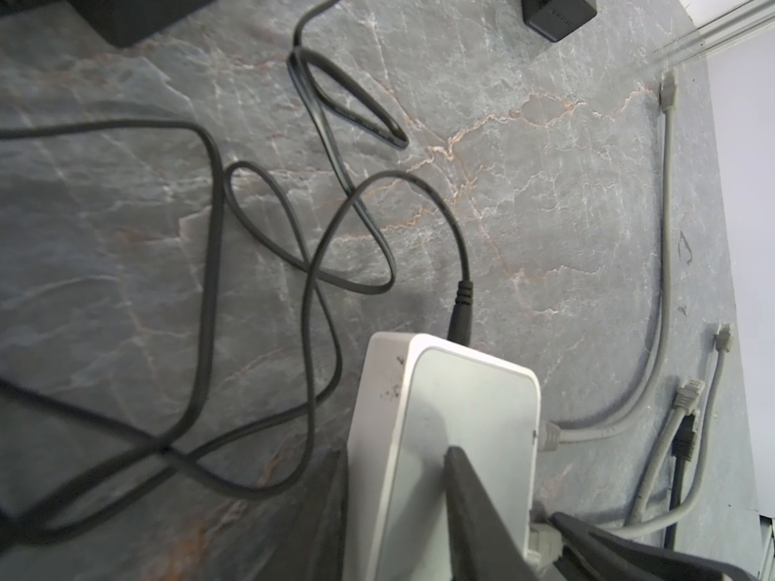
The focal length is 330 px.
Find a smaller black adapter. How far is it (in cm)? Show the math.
Position in the image: (553, 13)
Edges: (523, 18), (591, 18)
Size in the image = 591 - 523 = 68 px
Physical size ≈ 3.9 cm
Distance = focal length × physical size / size in the image = 330 × 3.9 / 68 = 18.9 cm
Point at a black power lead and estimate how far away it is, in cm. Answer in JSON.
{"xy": [21, 528], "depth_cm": 6.4}
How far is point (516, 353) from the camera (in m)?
0.16
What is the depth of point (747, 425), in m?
0.46
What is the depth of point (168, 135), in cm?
8.2
